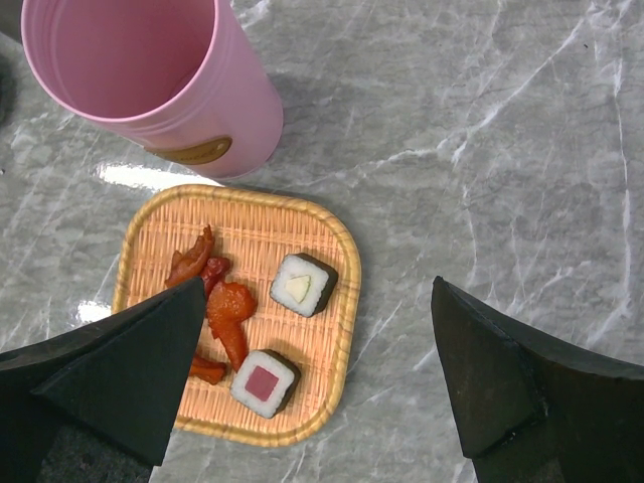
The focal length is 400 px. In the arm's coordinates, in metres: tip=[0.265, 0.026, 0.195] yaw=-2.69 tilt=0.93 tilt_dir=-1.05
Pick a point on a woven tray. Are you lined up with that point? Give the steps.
Woven tray: at (258, 226)
Spot straight below the gripper: (344, 274)
Gap right in the image ≈ -0.071 m
Gap up in the image ≈ 0.039 m
Image right, in the arm's axes = (cos(yaw), sin(yaw)) = (cos(-2.69), sin(-2.69)) = (-0.900, -0.436)
Image up, in the arm's axes = (-sin(yaw), cos(yaw)) = (0.436, -0.900)
Move = gap right × image right + gap up × image up = -0.071 × (-0.900, -0.436) + 0.039 × (0.436, -0.900) = (0.081, -0.004) m
New position = tip + move = (0.265, 0.026) + (0.081, -0.004) = (0.346, 0.022) m
Distance to move = √(0.081² + (-0.004)²) = 0.081 m
Lined up (within 0.02 m)? 0.081 ≥ 0.02, so no
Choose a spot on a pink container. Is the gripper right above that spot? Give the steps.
Pink container: at (166, 74)
Spot straight below the gripper: (344, 274)
Gap right in the image ≈ -0.143 m
Gap up in the image ≈ 0.162 m
Image right, in the arm's axes = (cos(yaw), sin(yaw)) = (cos(-2.69), sin(-2.69)) = (-0.900, -0.436)
Image up, in the arm's axes = (-sin(yaw), cos(yaw)) = (0.436, -0.900)
Move = gap right × image right + gap up × image up = -0.143 × (-0.900, -0.436) + 0.162 × (0.436, -0.900) = (0.199, -0.083) m
New position = tip + move = (0.265, 0.026) + (0.199, -0.083) = (0.464, -0.057) m
Distance to move = √(0.199² + (-0.083)²) = 0.216 m
Lined up (within 0.02 m)? 0.216 ≥ 0.02, so no
